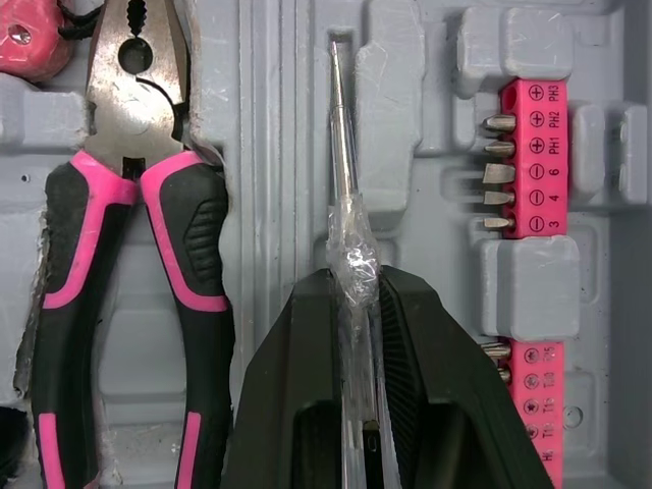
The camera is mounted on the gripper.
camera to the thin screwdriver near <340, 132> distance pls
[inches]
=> 4.4 in
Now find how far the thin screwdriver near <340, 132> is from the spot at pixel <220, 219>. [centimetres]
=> 4.2 cm
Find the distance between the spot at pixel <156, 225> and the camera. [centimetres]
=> 10.7 cm
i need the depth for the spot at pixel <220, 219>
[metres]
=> 0.112 m
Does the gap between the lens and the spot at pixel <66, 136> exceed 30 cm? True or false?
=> false
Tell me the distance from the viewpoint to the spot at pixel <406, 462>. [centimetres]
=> 6.7 cm
